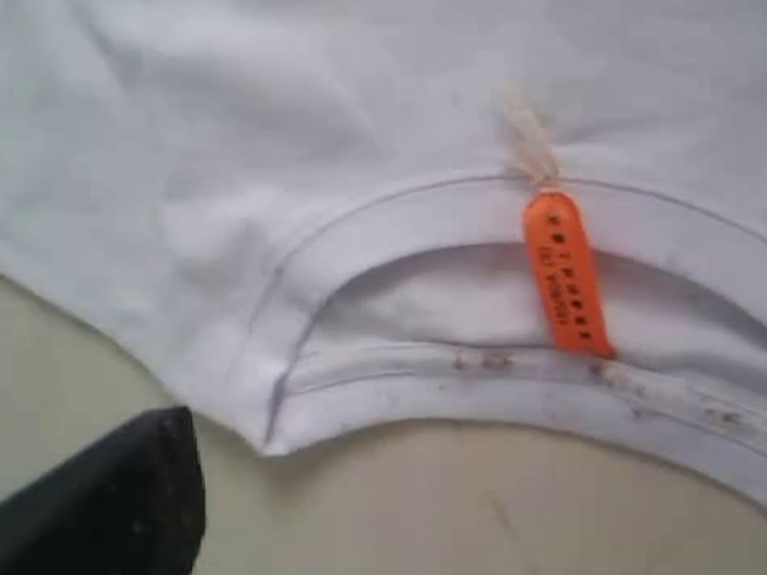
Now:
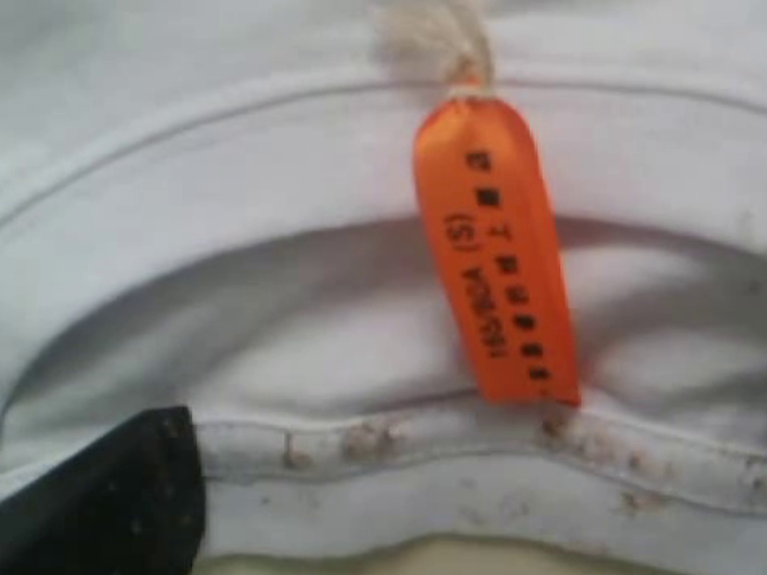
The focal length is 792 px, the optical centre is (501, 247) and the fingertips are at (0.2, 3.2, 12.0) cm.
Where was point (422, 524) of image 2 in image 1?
[523, 415]
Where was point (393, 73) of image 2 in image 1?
[507, 172]
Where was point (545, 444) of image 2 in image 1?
[592, 378]
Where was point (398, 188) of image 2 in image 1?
[511, 228]
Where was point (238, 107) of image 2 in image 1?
[432, 184]
